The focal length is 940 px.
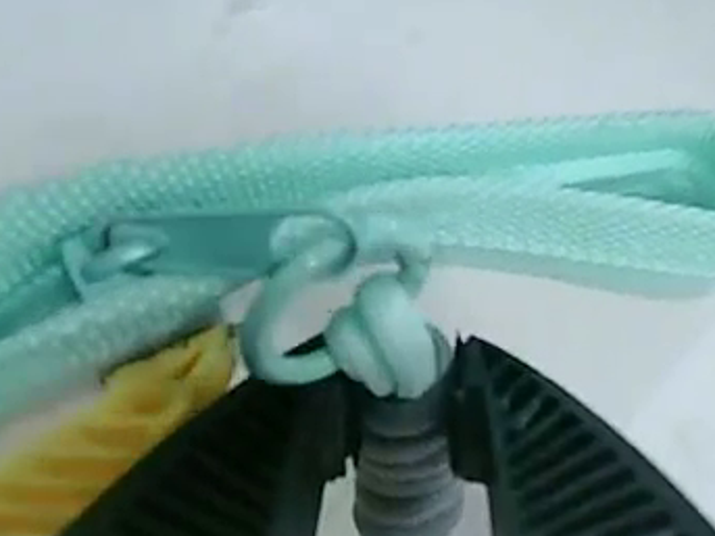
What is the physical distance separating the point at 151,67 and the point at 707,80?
9.42 inches

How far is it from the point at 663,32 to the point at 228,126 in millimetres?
199

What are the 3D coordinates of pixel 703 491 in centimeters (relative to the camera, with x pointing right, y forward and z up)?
(11.8, 31.7, -7.7)

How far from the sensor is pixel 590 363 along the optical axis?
13.30 inches

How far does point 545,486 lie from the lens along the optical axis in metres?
0.10

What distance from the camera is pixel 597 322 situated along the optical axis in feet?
1.13

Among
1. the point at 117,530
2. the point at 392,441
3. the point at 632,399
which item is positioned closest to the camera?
the point at 117,530

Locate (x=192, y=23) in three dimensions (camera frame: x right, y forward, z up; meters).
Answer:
(-0.070, 0.405, 0.104)

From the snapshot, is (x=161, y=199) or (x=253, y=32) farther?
(x=253, y=32)

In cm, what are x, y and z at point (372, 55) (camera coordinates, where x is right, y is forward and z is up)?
(0.6, 40.2, 9.2)

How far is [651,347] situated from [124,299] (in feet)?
0.83

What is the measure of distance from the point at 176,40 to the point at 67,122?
0.06m

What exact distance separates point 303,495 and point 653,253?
0.06 m

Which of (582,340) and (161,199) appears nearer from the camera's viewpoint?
(161,199)

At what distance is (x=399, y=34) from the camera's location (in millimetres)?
407

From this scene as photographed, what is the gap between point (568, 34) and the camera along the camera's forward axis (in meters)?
0.41

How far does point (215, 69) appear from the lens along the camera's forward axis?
1.296 feet

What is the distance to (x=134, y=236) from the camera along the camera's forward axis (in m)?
0.13

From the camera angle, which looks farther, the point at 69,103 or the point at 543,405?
the point at 69,103

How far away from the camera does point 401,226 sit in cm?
12.6

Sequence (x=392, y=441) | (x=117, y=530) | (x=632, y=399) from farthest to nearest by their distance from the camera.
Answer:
(x=632, y=399) → (x=392, y=441) → (x=117, y=530)

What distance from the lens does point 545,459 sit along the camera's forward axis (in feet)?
0.35

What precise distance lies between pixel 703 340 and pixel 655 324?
0.74 inches
